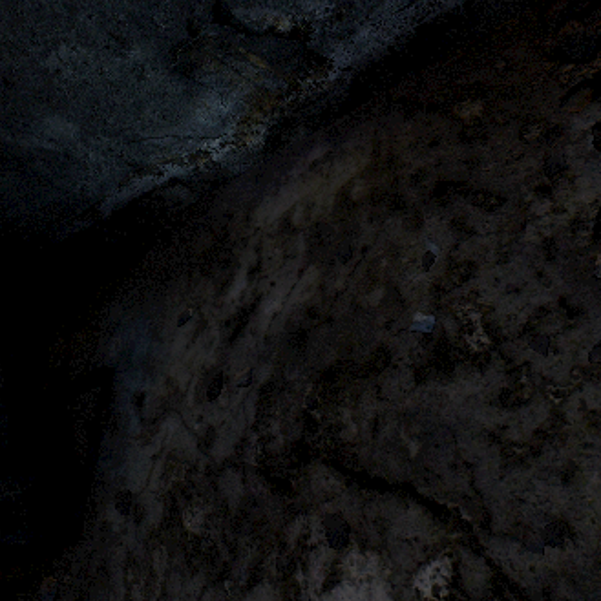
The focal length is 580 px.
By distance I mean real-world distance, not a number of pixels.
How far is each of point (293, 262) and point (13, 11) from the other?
230 centimetres

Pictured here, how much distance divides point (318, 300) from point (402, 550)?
160 centimetres

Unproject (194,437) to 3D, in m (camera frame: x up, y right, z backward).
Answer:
(-0.92, -0.69, -4.29)

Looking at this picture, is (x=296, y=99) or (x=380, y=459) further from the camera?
(x=296, y=99)

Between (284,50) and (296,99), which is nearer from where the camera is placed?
(284,50)

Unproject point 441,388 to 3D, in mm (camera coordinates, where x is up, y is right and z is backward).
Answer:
(-441, 725, -2949)

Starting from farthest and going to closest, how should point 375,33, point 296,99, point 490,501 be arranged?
point 296,99 → point 375,33 → point 490,501

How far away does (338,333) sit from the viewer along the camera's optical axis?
361 cm

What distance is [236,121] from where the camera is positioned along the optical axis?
450 centimetres

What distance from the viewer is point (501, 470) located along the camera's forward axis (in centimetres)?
258

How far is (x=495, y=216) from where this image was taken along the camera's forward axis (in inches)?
119

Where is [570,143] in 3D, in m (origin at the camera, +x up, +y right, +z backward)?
(0.82, 1.42, -2.83)

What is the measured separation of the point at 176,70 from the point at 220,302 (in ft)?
5.60

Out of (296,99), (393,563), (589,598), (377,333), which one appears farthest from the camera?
(296,99)

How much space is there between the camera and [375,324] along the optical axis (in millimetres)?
3417

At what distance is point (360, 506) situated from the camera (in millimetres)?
3079

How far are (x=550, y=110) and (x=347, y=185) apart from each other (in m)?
1.49

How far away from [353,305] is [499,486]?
1.42 meters

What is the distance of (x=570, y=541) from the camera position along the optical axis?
2.28m

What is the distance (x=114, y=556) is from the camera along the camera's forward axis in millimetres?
4473

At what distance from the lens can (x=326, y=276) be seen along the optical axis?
12.7 ft

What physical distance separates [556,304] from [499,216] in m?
0.63

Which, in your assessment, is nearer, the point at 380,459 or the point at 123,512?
the point at 380,459
